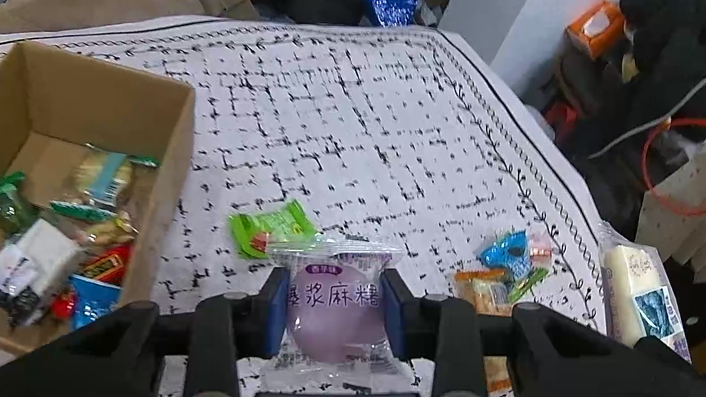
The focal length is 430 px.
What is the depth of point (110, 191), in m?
0.265
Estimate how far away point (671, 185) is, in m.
0.543
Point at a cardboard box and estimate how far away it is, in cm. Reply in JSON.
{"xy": [48, 100], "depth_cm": 27.1}
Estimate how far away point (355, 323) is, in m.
0.132
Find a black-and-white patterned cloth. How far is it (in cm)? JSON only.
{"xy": [397, 139], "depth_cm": 43.2}
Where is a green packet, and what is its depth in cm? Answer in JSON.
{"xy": [251, 229], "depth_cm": 30.5}
